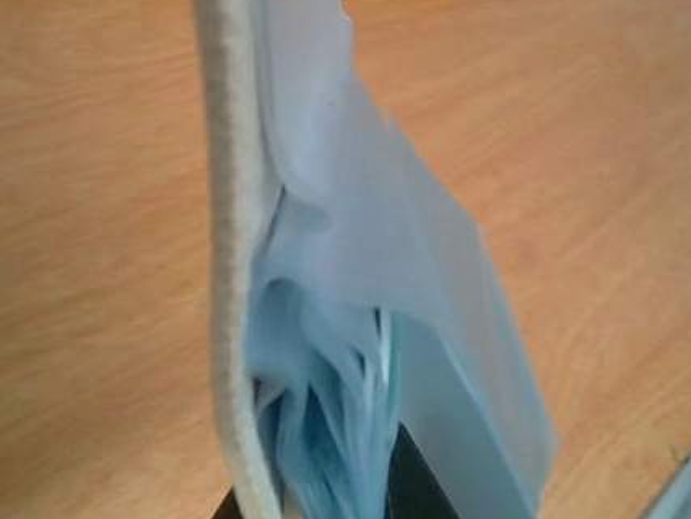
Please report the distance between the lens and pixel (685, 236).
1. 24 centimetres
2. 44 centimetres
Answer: 2. 44 centimetres
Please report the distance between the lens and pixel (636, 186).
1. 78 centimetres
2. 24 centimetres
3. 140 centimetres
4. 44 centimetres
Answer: 4. 44 centimetres
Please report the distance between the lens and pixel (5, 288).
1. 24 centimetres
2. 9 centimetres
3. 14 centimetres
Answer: 1. 24 centimetres
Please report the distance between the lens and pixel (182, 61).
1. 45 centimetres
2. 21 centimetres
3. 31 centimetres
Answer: 3. 31 centimetres
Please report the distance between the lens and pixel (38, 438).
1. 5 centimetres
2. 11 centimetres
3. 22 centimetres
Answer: 3. 22 centimetres
